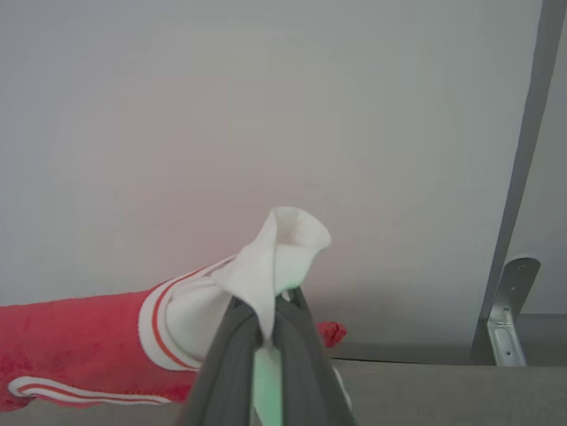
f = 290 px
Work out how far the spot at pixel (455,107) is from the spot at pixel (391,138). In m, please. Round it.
0.06 m
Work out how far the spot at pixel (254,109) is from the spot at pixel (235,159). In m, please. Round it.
0.06 m
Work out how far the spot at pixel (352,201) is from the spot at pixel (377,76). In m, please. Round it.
0.13 m
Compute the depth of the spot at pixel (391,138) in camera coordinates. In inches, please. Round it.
Somewhere near 12 in.
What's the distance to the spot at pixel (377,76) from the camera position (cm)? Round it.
I'd say 28 cm.
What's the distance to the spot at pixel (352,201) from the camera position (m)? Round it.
0.35 m, roughly.
